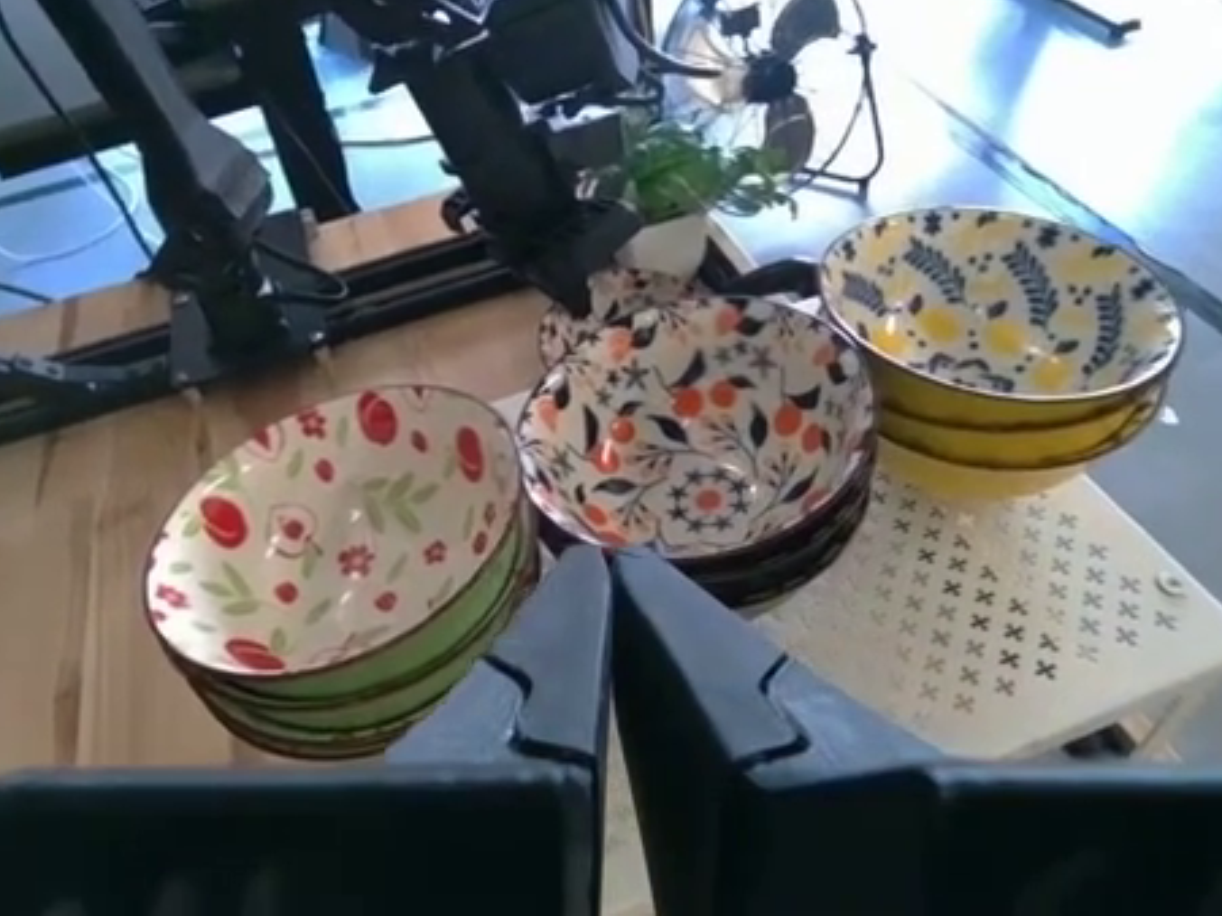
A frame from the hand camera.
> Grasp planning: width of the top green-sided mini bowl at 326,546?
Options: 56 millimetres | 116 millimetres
116 millimetres
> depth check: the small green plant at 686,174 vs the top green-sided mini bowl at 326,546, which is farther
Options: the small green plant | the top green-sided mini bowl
the small green plant
